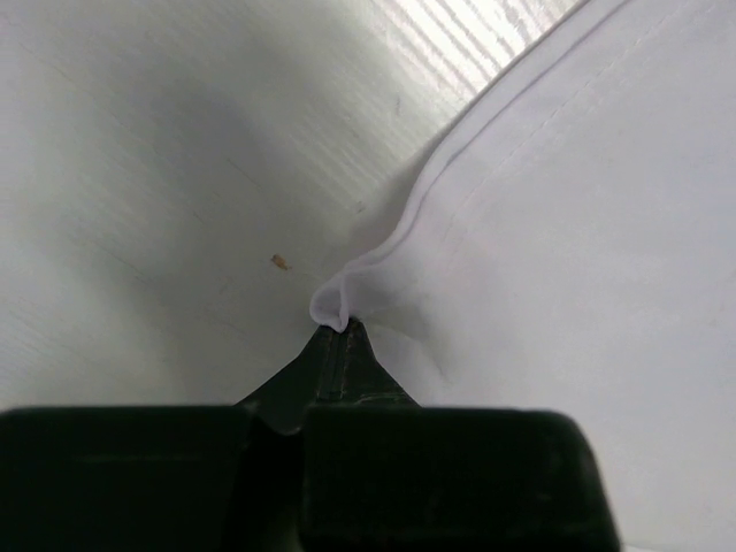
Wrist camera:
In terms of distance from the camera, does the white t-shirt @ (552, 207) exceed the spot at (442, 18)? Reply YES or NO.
YES
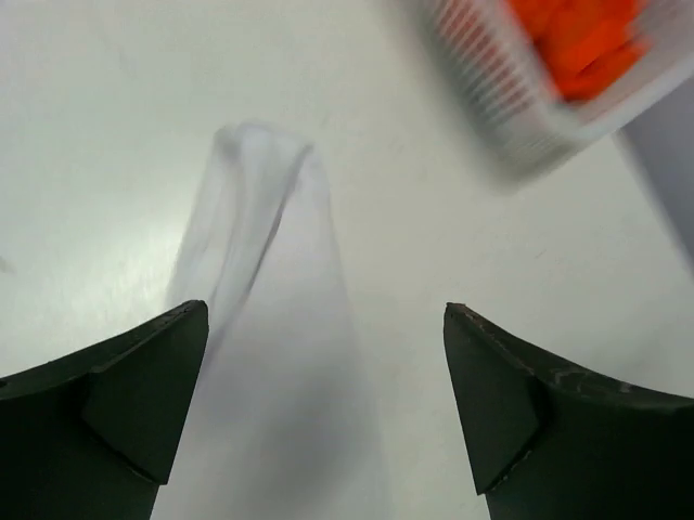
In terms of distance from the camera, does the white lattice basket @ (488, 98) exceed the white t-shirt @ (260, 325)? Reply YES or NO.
YES
